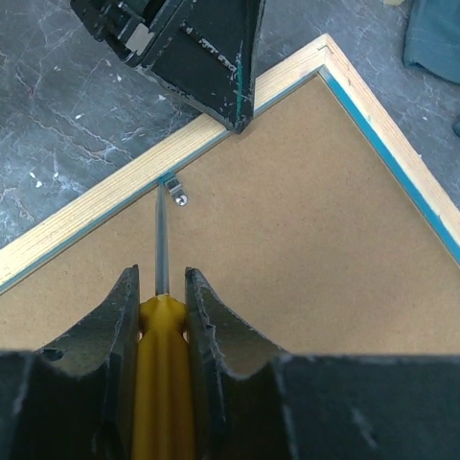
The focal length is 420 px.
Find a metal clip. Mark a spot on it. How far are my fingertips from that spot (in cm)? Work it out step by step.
Where the fingertips would meet: pixel (165, 278), depth ≈ 15.0 cm
Metal clip: pixel (172, 184), depth ≈ 21.9 cm
Ahead = object depth - fingertip depth = 21.9 - 15.0 = 6.9 cm
Right of the fingertips ≈ 0.3 cm
Down from the fingertips ≈ -4.2 cm
Total distance = sqrt(ahead^2 + right^2 + down^2) = sqrt(6.9^2 + 0.3^2 + (-4.2)^2) = 8.1 cm
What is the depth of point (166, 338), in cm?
11.2
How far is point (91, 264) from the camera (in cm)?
21.1
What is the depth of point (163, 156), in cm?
21.2
